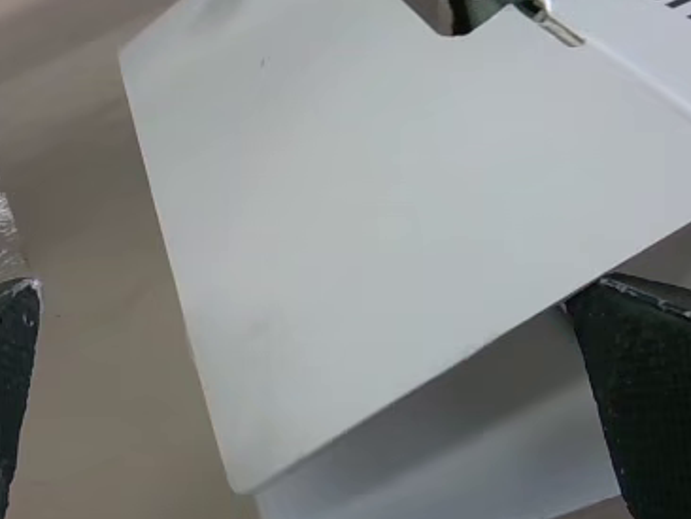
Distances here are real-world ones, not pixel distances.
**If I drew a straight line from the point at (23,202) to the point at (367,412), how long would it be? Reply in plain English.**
The point at (23,202) and the point at (367,412) sit about 20.8cm from each other.

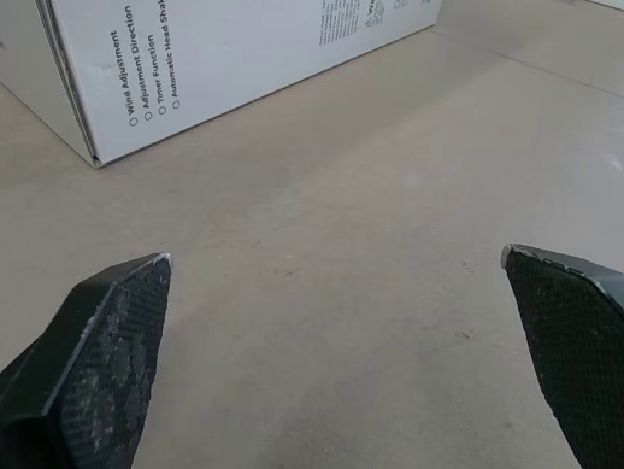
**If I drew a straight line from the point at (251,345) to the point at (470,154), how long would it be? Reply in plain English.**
The point at (251,345) and the point at (470,154) sit about 12.8cm from each other.

